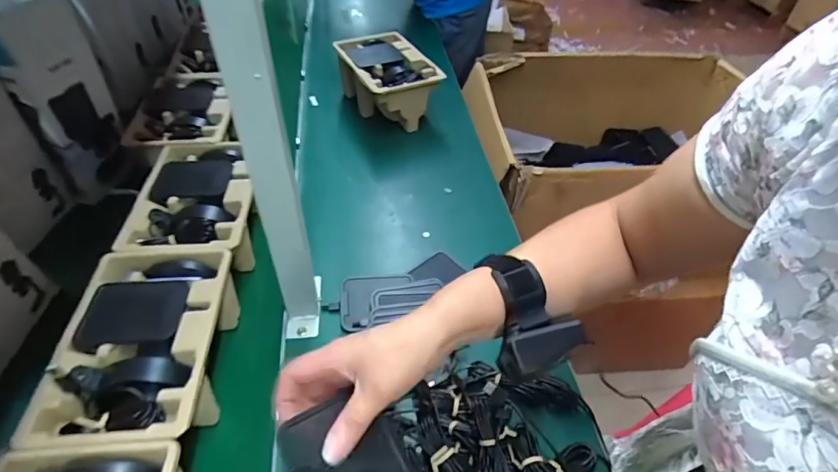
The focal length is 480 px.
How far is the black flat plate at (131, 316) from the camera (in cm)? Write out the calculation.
Edges: (76, 328), (186, 307)
Physical size ≈ 11.9 cm
Size in the image = √((186 - 76)² + (328 - 307)²) = 112 px
Depth = focal length × physical size / size in the image = 480 × 11.9 / 112 = 51.0 cm
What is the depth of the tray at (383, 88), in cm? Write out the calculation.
Edges: (335, 41), (422, 116)
Physical size ≈ 22.9 cm
Size in the image = √((422 - 335)² + (116 - 41)²) = 115 px
Depth = focal length × physical size / size in the image = 480 × 22.9 / 115 = 95.6 cm
